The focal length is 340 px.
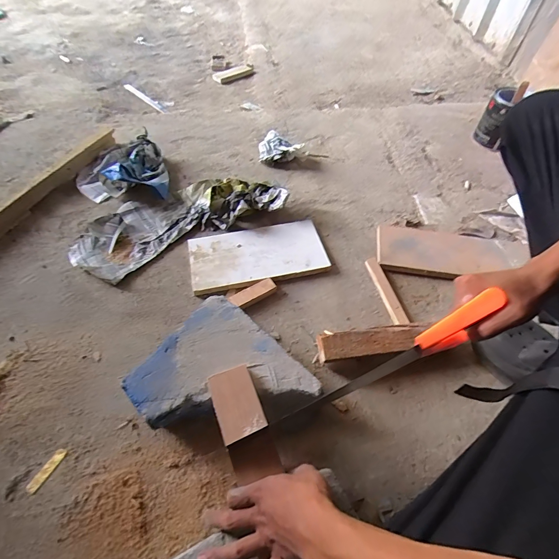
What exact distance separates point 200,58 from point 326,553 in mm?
1624

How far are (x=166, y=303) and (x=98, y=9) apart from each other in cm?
165.5

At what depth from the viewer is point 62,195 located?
31.02 inches

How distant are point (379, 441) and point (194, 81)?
1.314m

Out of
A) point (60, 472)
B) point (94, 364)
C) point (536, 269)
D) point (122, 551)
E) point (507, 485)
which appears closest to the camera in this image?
point (507, 485)

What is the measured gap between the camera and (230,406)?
44.1 cm

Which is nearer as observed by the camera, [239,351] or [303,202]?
[239,351]

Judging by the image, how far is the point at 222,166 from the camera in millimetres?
887

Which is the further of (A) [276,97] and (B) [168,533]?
(A) [276,97]

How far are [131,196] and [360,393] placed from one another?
2.111 ft

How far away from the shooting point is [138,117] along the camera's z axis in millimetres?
1004

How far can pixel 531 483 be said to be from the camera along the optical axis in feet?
0.865

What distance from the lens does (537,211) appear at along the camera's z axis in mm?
490

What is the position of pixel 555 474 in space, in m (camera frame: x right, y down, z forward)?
(0.211, 0.150, 0.260)

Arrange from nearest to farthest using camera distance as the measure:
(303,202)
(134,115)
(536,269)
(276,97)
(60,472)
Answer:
1. (536,269)
2. (60,472)
3. (303,202)
4. (134,115)
5. (276,97)

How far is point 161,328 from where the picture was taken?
604 millimetres

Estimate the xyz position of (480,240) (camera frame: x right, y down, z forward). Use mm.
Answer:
(438, -85, 740)

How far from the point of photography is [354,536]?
0.242 metres

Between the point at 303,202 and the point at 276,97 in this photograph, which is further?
the point at 276,97

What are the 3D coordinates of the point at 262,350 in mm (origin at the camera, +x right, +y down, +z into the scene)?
(-26, 105, 504)

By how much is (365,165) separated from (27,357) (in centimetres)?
85.3

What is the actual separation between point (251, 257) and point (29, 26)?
1476 millimetres

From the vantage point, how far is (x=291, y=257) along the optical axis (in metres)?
0.691
